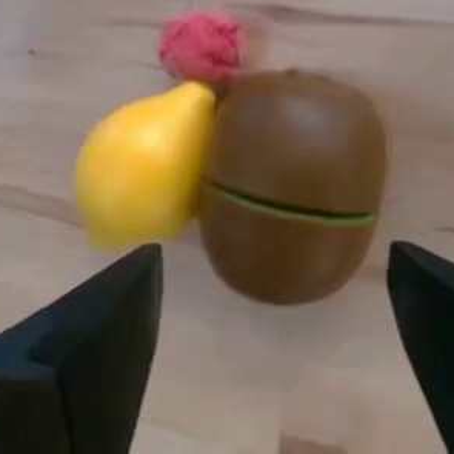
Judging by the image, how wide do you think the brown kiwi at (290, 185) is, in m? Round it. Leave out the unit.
0.05
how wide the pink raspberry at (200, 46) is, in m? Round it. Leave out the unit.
0.03
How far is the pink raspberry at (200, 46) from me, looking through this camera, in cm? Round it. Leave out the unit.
15
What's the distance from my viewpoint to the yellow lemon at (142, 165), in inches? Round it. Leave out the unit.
6
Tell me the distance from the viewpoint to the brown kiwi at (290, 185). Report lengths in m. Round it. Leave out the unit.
0.12
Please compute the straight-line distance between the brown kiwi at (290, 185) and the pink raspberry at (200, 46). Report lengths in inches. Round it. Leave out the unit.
2
